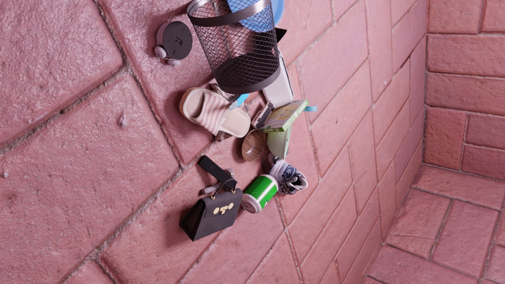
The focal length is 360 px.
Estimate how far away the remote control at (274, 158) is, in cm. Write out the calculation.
Edges: (268, 156), (288, 152)
Actual size across the line of sight ≈ 8.1 cm
Size in pixels = sqrt((288 - 268)^2 + (156 - 152)^2) = 20 px
Distance = focal length * actual size / size in pixels = 360 * 8.1 / 20 = 145.8 cm
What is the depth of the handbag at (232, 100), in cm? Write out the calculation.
Edges: (215, 83), (220, 141)
Actual size across the line of sight ≈ 18.4 cm
Size in pixels = sqrt((220 - 215)^2 + (141 - 83)^2) = 58 px
Distance = focal length * actual size / size in pixels = 360 * 18.4 / 58 = 114.2 cm
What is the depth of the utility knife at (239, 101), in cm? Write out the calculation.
Edges: (246, 93), (230, 110)
Actual size across the line of sight ≈ 7.1 cm
Size in pixels = sqrt((246 - 230)^2 + (110 - 93)^2) = 23 px
Distance = focal length * actual size / size in pixels = 360 * 7.1 / 23 = 111.1 cm
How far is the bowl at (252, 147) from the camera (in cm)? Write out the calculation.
Edges: (260, 130), (245, 161)
Actual size across the line of sight ≈ 12.0 cm
Size in pixels = sqrt((260 - 245)^2 + (161 - 130)^2) = 34 px
Distance = focal length * actual size / size in pixels = 360 * 12.0 / 34 = 127.1 cm
